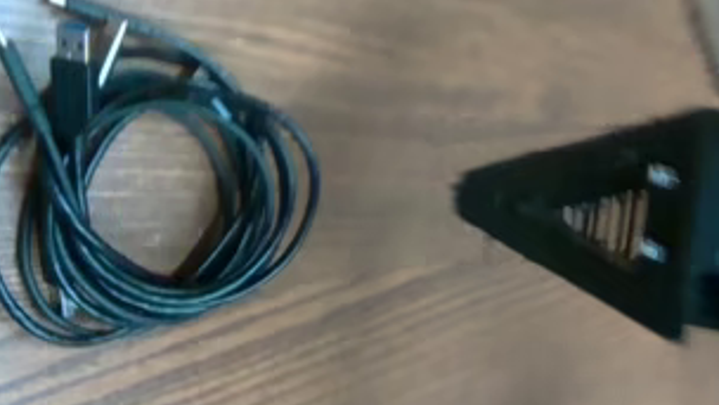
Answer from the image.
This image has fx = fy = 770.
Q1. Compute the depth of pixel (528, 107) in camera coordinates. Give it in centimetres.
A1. 52.5 centimetres.

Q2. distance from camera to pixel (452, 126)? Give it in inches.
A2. 18.6 inches.

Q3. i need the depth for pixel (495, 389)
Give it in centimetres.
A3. 52.0 centimetres.

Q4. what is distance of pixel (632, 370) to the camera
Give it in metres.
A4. 0.644 metres.

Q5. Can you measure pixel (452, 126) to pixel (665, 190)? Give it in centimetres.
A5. 25.5 centimetres.

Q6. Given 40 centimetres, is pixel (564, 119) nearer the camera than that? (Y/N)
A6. N.

